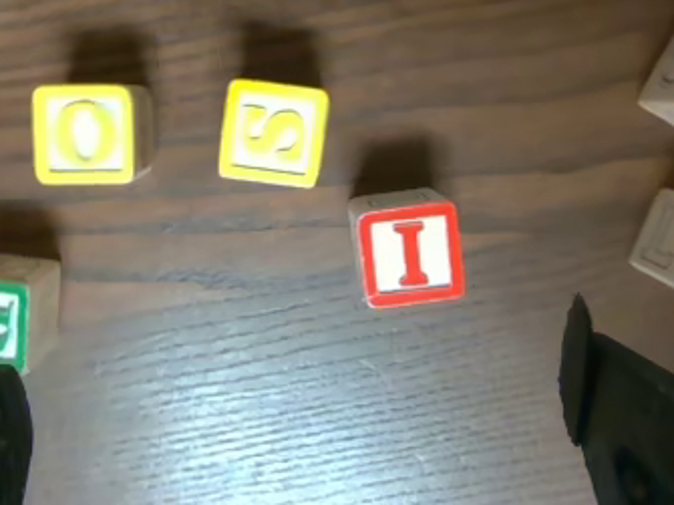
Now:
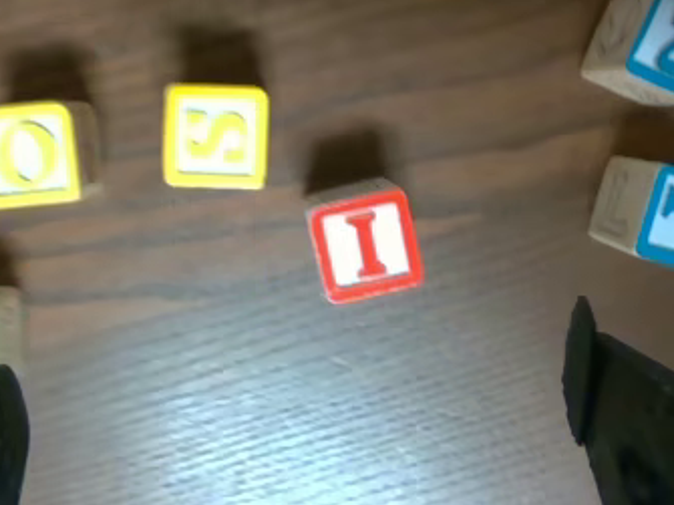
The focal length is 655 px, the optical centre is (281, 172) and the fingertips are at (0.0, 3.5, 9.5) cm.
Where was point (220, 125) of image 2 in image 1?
[278, 123]
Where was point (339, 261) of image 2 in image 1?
[382, 267]
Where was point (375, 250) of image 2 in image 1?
[419, 260]
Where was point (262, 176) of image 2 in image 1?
[315, 176]
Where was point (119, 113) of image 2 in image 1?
[175, 100]
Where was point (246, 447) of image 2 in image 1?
[267, 440]
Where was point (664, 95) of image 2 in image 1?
out of view
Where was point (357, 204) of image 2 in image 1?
[406, 213]
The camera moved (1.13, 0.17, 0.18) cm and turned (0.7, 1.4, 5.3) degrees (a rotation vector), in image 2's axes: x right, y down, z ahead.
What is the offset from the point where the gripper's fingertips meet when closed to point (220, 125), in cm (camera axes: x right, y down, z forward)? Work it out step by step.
Match in image 1: (278, 123)
Lens distortion: small
Without the rotation = (278, 123) rotated by (-0.7, -1.4, -5.3) degrees = (258, 132)
Shift in x = 258 − 220 = 38 px
Pixels from centre = 258 − 281 = -23 px
Depth = (focal length × move right − pixels from centre × move ahead) ÷ shift = (655 × 1.13 − (-23) × 0.18) ÷ 38 = (740.15 − (-4.14)) ÷ 38 = 744.29 ÷ 38 = 19.6 cm
Right of the camera = (x − centre x) × depth ÷ focal length = (220 − 281) × 19.6 ÷ 655 = -1.8 cm
Down from the camera = (y − centre y) × depth ÷ focal length = (125 − 172) × 19.6 ÷ 655 = -1.4 cm
From the fingertips = (right, down, depth) − fingertips = (-1.8, -1.4, 19.6) − (0.0, 3.5, 9.5) = (-1.8, -4.9, 10.1) cm
Would closing now pinch that exact spot? no
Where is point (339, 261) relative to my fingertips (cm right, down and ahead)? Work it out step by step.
Match in image 1: (382, 267)
Lens distortion: small
Without the rotation = (382, 267) rotated by (-0.7, -1.4, -5.3) degrees = (375, 266)
Shift in x = 375 − 339 = 36 px
Pixels from centre = 375 − 281 = 94 px
Depth = (focal length × move right − pixels from centre × move ahead) ÷ shift = (655 × 1.13 − 94 × 0.18) ÷ 36 = (740.15 − 16.92) ÷ 36 = 723.23 ÷ 36 = 20.1 cm
Right of the camera = (x − centre x) × depth ÷ focal length = (339 − 281) × 20.1 ÷ 655 = 1.8 cm
Down from the camera = (y − centre y) × depth ÷ focal length = (261 − 172) × 20.1 ÷ 655 = 2.7 cm
From the fingertips = (right, down, depth) − fingertips = (1.8, 2.7, 20.1) − (0.0, 3.5, 9.5) = (1.8, -0.8, 10.6) cm
Would closing now pinch that exact spot? no
